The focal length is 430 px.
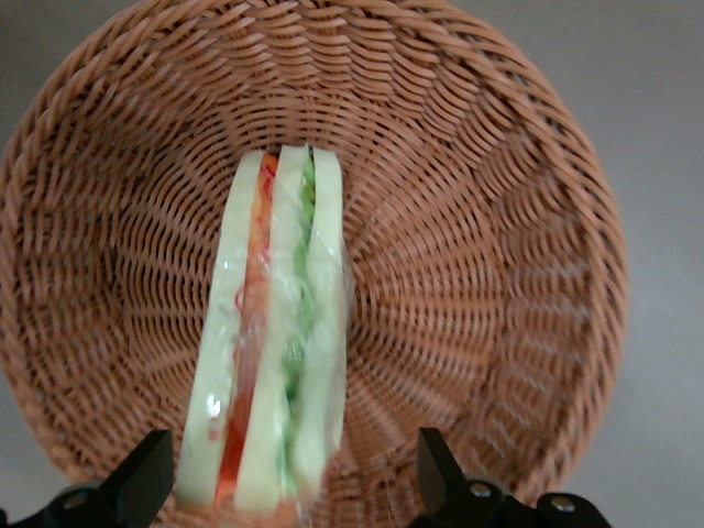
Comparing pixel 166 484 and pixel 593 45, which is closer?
pixel 166 484

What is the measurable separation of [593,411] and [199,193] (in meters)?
0.221

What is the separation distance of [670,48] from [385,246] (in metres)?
0.172

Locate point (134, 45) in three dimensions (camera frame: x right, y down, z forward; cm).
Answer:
(-9.3, -9.4, 17.8)

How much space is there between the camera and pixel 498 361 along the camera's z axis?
23.3cm

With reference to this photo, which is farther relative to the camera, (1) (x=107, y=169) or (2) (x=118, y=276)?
(2) (x=118, y=276)

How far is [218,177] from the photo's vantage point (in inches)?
8.96

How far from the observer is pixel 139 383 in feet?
0.818

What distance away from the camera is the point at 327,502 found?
24.2cm

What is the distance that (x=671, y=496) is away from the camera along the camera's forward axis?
0.811ft

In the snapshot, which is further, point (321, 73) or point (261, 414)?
point (321, 73)

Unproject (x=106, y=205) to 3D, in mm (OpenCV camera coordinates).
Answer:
(-132, -34, 225)

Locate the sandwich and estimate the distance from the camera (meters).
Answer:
(275, 342), 0.154 meters

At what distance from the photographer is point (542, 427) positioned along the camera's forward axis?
0.665 feet

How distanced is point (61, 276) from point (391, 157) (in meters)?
0.182

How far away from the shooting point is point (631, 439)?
0.244m

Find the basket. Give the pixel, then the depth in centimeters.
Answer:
(495,220), 22.3 centimeters

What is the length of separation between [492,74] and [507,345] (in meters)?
0.136

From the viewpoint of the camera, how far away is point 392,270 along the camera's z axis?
0.761 ft
